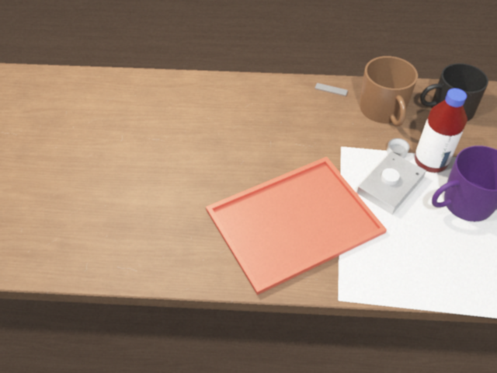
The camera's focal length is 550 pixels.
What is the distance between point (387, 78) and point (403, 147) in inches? 6.4 in
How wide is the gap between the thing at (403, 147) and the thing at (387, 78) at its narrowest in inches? 1.0 in
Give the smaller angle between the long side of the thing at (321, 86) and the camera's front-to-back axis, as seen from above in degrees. 70°
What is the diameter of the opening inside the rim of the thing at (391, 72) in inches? 3.7 in
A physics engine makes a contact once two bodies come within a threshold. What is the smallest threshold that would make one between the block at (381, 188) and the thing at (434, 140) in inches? 0.6 in
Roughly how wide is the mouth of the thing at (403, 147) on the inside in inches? 1.4 in
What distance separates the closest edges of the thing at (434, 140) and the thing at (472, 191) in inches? 1.1 in
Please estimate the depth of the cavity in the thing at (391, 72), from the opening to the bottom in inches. 3.3 in
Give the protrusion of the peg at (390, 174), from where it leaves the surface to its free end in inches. 0.5 in
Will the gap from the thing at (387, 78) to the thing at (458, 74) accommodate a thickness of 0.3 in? Yes
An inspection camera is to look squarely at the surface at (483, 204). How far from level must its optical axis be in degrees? 2°
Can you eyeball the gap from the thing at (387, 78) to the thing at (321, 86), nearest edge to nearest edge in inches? 1.3 in
